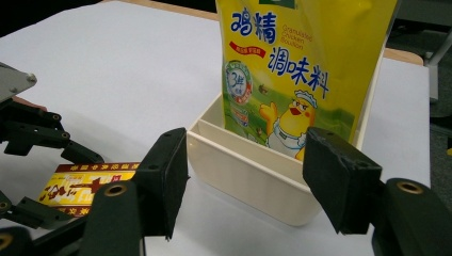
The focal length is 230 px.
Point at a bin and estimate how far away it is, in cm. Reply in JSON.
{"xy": [251, 172], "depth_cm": 17.1}
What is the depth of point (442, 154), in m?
1.036
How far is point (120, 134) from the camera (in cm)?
29.9
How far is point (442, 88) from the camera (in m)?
1.334
